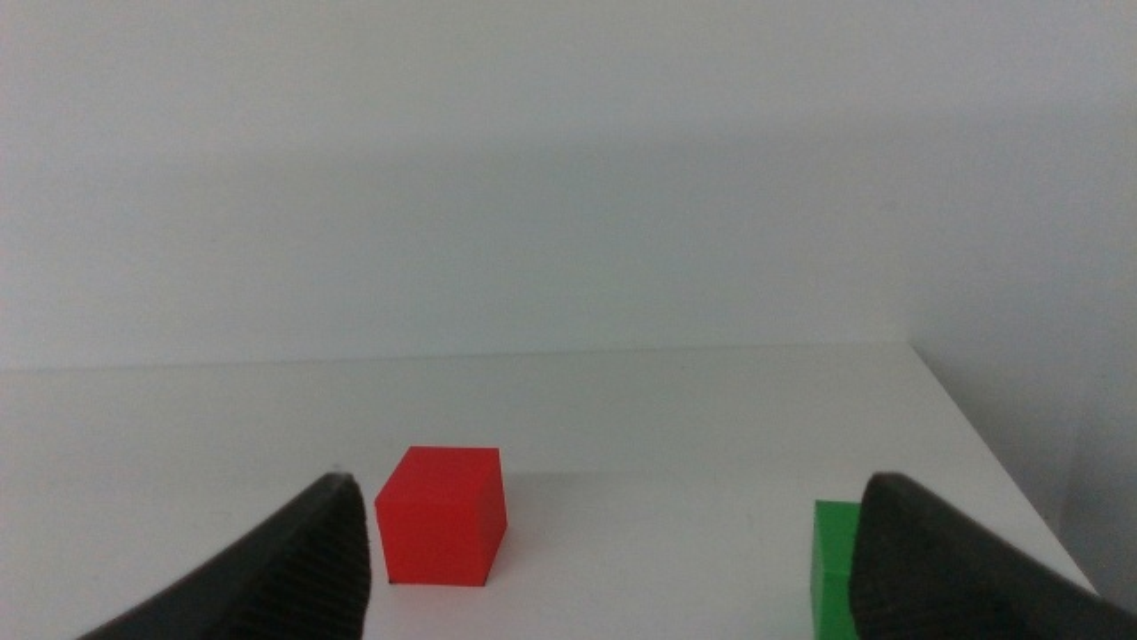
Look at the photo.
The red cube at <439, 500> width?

I'd estimate 6.8 cm.

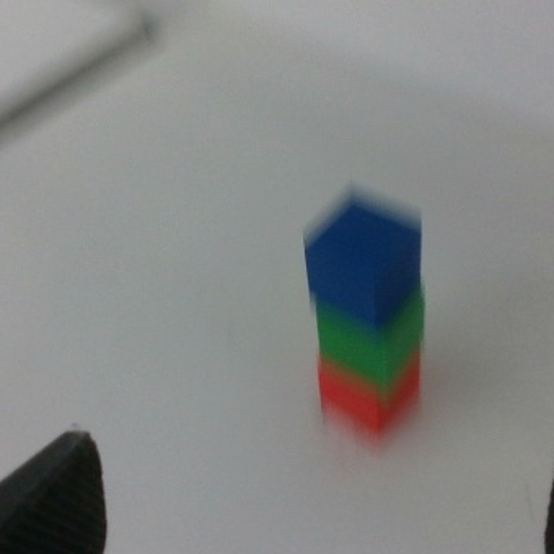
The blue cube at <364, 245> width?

I'd estimate 7.0 cm.

